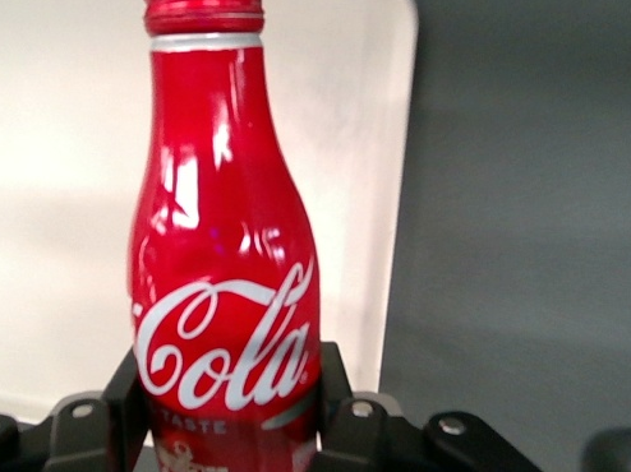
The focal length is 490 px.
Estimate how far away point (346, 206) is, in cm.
26.4
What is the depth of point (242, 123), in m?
0.11
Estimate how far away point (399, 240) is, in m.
0.26
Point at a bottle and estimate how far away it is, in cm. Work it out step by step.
Location: (224, 267)
Endpoints: (134, 221), (308, 221)
Apparent span = 308 − 134 = 174 px
Physical span ≈ 4.1 cm
Distance from the camera = focal length × physical span / apparent span = 490 × 4.1 / 174 = 11.5 cm
